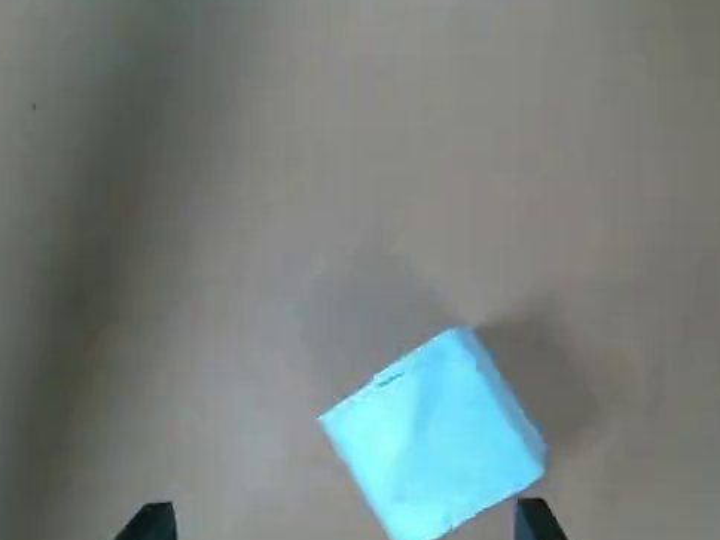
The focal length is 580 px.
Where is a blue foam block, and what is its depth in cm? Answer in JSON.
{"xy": [436, 438], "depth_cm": 20.5}
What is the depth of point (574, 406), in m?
0.25
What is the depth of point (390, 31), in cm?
27.6
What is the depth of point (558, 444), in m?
0.25
